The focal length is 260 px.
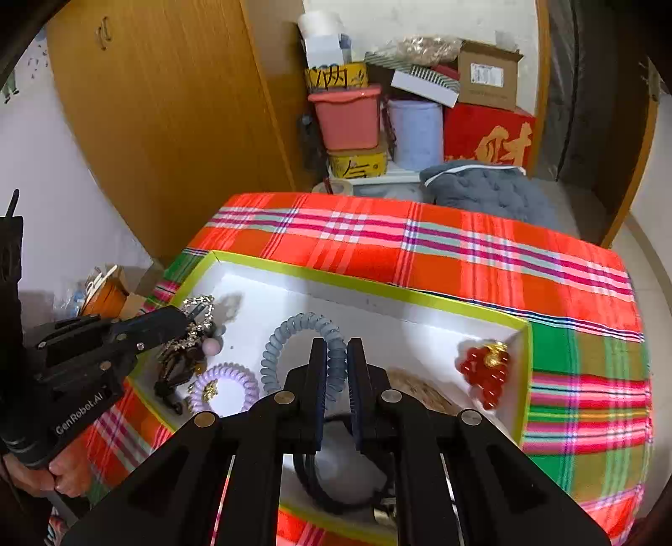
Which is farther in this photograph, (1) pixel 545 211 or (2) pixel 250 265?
(1) pixel 545 211

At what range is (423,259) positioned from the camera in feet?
0.746

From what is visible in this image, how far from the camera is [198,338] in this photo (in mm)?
191

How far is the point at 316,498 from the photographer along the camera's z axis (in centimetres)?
11.0

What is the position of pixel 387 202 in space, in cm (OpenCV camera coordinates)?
(6.1, -9.2, 28.4)

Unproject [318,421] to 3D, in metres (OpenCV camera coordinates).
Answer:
(-0.005, 0.043, 0.071)

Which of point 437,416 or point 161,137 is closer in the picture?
point 437,416

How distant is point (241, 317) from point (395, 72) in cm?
79.7

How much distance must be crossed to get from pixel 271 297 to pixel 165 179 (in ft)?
2.356

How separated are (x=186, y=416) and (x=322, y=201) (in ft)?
0.881

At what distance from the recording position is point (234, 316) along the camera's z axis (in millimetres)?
218

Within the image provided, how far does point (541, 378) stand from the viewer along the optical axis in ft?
0.454

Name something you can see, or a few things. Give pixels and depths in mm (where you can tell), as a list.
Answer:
- lilac spiral tie [227, 384]
- wooden wardrobe [177, 105]: 448 mm
- grey cushion [487, 189]: 609 mm
- gold chain bracelet [200, 305]
- yellow-rimmed white box [361, 282]: 184 mm
- blue-grey spiral hair tie [294, 336]

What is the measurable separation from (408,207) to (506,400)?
8.62 inches

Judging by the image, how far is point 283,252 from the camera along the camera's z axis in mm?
264

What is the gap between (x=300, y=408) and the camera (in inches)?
2.98

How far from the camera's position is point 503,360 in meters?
0.144

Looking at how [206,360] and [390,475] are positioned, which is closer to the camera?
[390,475]
